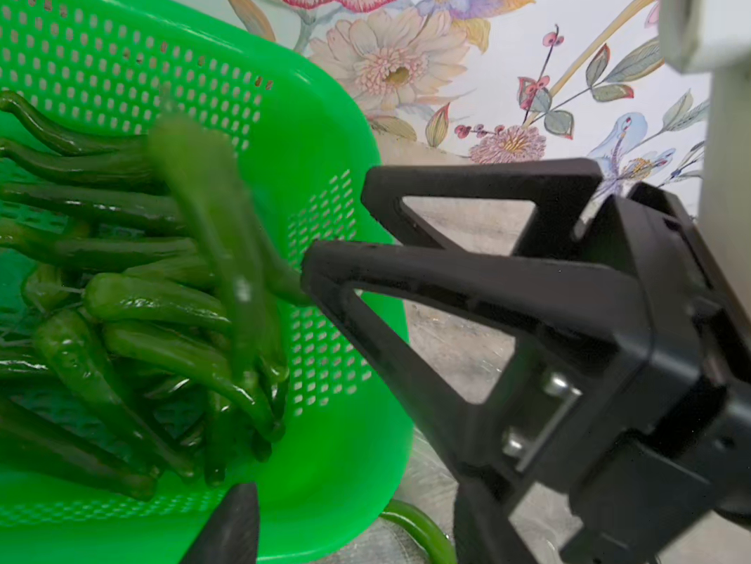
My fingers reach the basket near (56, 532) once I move 9.6 centimetres to the left, 5.5 centimetres down and 3.2 centimetres forward.
